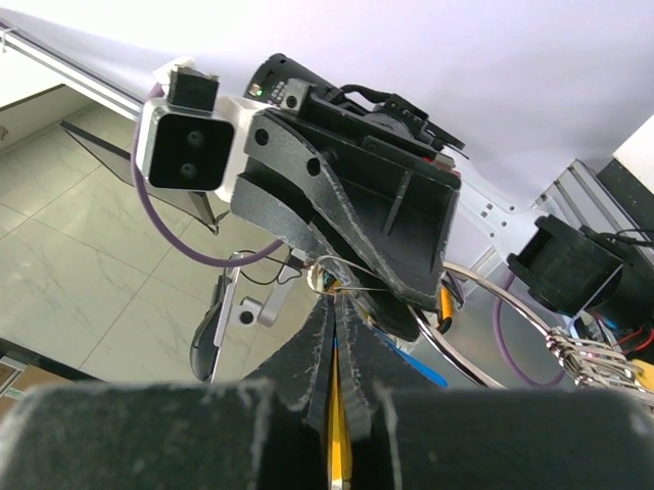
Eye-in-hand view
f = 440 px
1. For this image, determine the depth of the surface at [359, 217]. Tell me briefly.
About 19 cm from the camera.
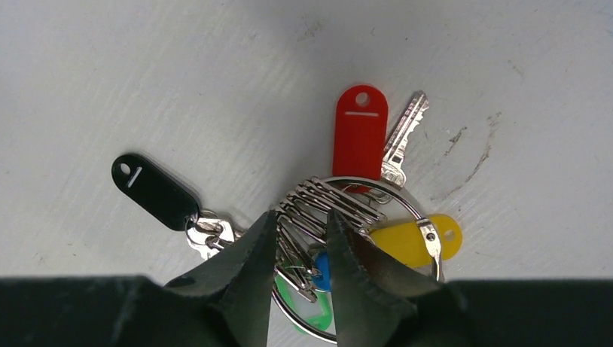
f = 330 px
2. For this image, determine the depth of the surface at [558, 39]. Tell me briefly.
About 13 cm from the camera.
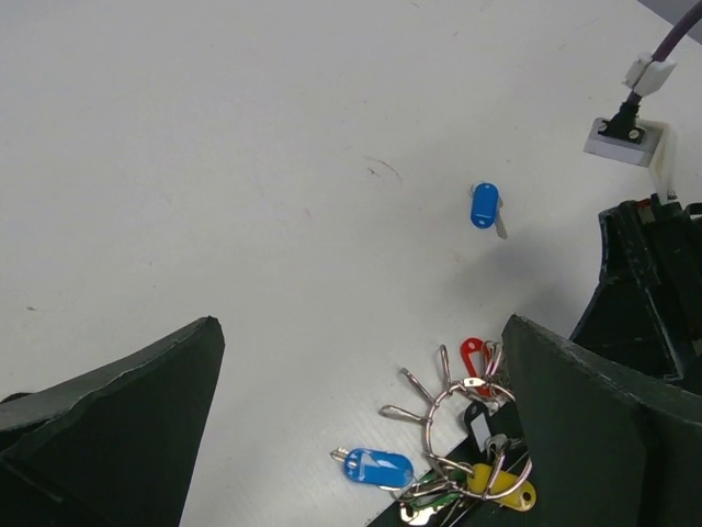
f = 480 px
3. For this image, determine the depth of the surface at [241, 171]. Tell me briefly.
About 44 cm from the camera.
